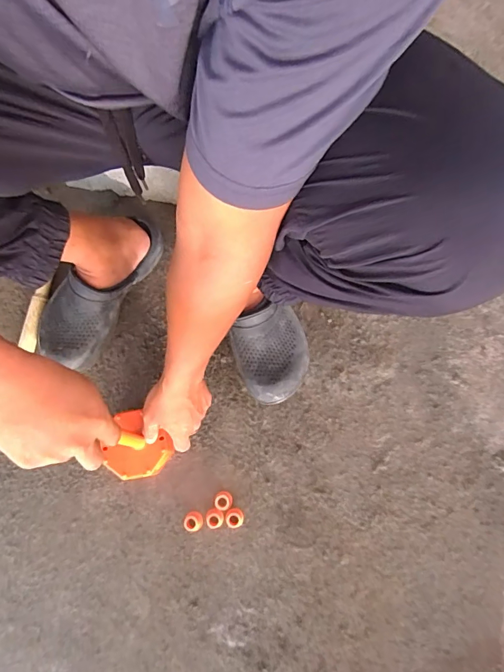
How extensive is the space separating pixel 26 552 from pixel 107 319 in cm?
37.1

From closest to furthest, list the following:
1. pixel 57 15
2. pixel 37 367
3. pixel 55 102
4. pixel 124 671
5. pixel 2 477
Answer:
pixel 57 15
pixel 37 367
pixel 55 102
pixel 124 671
pixel 2 477

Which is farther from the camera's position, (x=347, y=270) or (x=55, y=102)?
(x=55, y=102)

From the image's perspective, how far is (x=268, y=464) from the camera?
0.640 metres

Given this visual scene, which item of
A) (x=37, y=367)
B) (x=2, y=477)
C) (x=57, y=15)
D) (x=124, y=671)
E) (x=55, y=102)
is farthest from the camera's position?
(x=2, y=477)

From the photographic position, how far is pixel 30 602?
592 millimetres

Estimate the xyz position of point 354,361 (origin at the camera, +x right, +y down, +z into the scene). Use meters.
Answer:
(0.173, 0.042, 0.682)

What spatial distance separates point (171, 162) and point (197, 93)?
250mm

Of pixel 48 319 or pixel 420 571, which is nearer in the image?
pixel 420 571

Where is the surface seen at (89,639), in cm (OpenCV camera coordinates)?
(-23.2, 43.3, 57.7)

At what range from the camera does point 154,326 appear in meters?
0.702

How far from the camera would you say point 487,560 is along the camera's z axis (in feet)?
1.991

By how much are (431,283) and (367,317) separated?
464 millimetres

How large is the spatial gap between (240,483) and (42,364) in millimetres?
401

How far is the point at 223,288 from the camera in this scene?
0.345 metres

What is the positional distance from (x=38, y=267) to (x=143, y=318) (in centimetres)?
21.3

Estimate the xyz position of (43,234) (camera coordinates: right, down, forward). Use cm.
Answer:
(-25.9, -12.6, 50.2)

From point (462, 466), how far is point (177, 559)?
46.5 centimetres

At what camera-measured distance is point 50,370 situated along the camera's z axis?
0.331 m

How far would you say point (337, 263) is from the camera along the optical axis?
287 mm

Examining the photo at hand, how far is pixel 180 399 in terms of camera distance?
531 mm

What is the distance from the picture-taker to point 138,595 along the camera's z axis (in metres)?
0.595

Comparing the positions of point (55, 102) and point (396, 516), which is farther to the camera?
point (396, 516)
